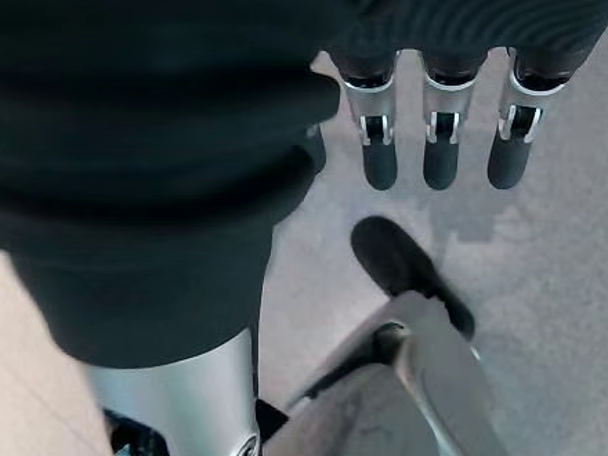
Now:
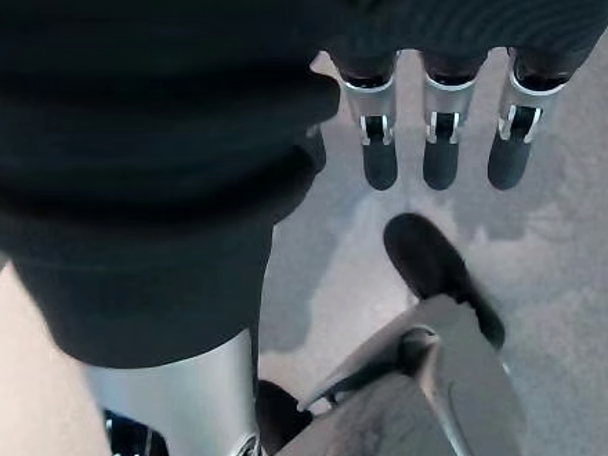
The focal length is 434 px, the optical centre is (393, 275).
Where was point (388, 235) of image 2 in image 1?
[355, 238]
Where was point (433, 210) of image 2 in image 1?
[398, 213]
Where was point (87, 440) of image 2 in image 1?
out of view
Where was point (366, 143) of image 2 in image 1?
on the gripper
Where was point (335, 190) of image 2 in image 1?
hidden
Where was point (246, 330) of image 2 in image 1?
on the gripper
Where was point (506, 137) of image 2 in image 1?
on the gripper
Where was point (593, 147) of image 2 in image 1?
[540, 140]
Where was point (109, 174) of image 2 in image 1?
on the gripper
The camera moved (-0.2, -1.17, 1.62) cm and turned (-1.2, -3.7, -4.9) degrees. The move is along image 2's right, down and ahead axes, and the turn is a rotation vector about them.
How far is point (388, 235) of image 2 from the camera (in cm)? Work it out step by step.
Same point in image 1: (355, 238)
Lens distortion: small
Corrected for the turn = (355, 238) rotated by (1.2, 3.7, 4.9) degrees = (387, 227)
Parallax in y = 227 - 235 = -8 px, too small to triangulate
Estimated depth: about 53.1 cm
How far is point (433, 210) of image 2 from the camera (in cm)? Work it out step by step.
Same point in image 1: (398, 213)
Lens distortion: small
Corrected for the turn = (398, 213) rotated by (1.2, 3.7, 4.9) degrees = (432, 205)
Parallax in y = 205 - 210 = -5 px, too small to triangulate
Estimated depth: about 53.5 cm
